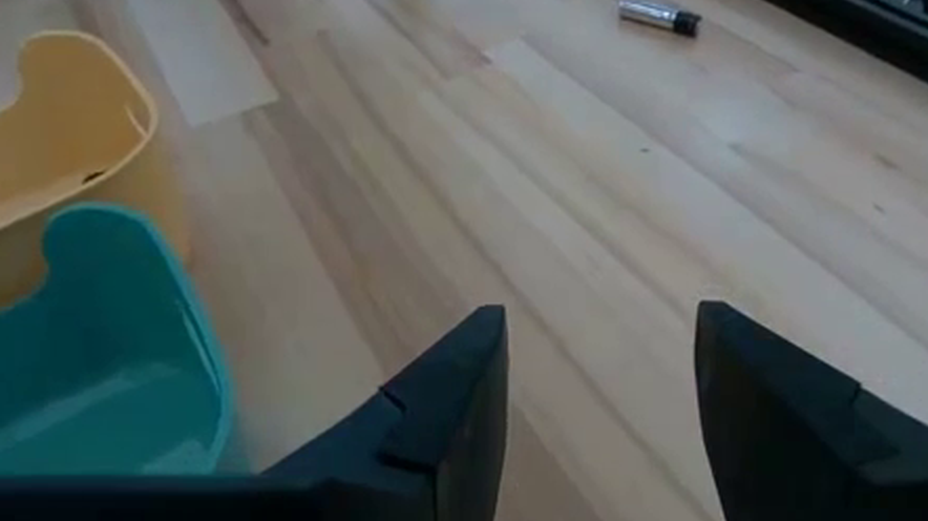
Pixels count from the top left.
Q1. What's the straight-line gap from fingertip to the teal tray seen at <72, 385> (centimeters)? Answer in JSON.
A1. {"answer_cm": 17.0}

